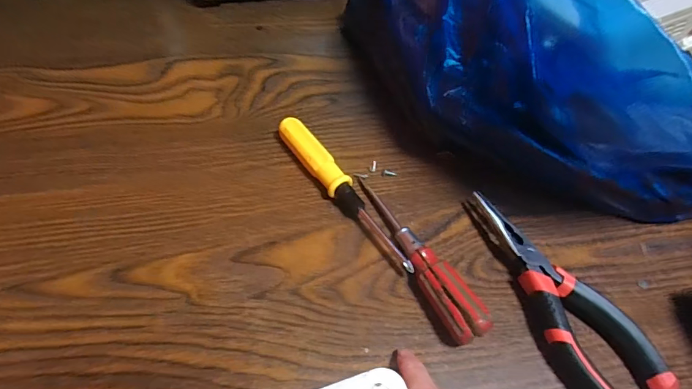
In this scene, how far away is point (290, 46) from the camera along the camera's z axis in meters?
0.424

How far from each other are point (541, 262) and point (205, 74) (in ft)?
1.049

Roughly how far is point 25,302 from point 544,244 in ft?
1.145

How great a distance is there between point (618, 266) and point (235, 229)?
0.275 meters

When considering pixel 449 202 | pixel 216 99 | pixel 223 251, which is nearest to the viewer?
pixel 223 251

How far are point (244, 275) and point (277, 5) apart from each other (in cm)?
31.4

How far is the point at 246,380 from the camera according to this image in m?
0.245

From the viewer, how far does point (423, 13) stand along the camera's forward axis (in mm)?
334

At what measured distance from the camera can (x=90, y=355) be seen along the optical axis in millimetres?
252

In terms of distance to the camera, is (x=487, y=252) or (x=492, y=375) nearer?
(x=492, y=375)

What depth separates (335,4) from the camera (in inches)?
18.04

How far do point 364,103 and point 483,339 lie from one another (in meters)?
0.219

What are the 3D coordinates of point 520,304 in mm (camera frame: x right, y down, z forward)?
(115, 73, 281)

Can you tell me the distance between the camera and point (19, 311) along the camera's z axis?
26.3cm

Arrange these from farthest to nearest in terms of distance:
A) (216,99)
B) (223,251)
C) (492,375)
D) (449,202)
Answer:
(216,99)
(449,202)
(223,251)
(492,375)

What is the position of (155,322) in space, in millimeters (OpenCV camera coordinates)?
(-118, 79, 264)

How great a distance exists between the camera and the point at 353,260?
0.963 ft

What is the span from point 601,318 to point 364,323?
0.494 feet

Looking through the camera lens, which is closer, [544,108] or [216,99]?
[544,108]

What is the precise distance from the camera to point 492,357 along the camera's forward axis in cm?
26.1

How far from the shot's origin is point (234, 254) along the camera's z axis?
0.291 metres

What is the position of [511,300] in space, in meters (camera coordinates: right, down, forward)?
(0.109, 0.070, 0.282)

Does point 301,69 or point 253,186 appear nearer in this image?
point 253,186
